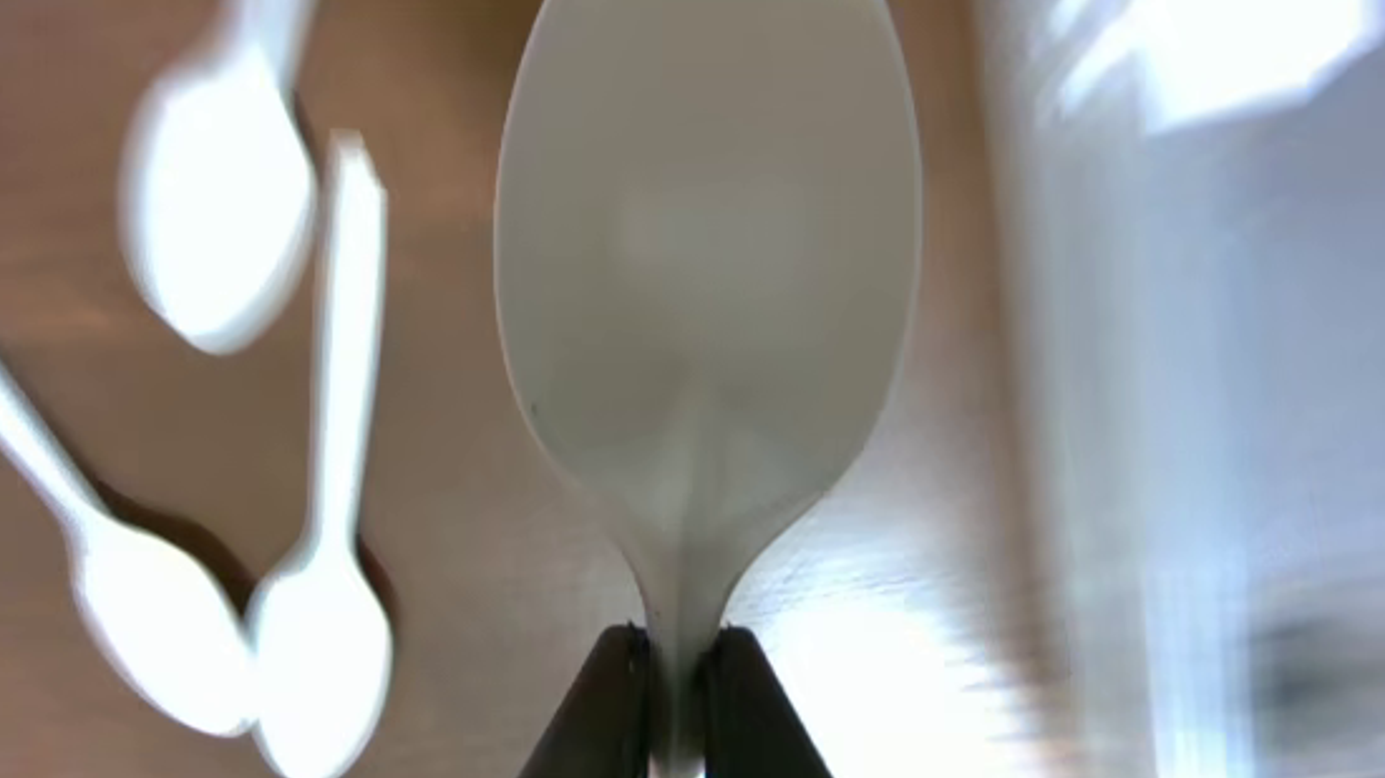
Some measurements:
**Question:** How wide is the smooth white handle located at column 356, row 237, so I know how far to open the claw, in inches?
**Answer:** 0.7 in

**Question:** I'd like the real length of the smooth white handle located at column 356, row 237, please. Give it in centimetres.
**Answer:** 11.2 cm

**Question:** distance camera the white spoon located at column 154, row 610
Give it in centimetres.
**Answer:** 23.1 cm

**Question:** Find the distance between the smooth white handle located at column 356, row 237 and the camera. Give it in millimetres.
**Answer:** 219 mm

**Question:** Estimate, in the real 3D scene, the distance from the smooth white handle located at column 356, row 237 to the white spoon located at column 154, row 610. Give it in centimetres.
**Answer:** 12.2 cm

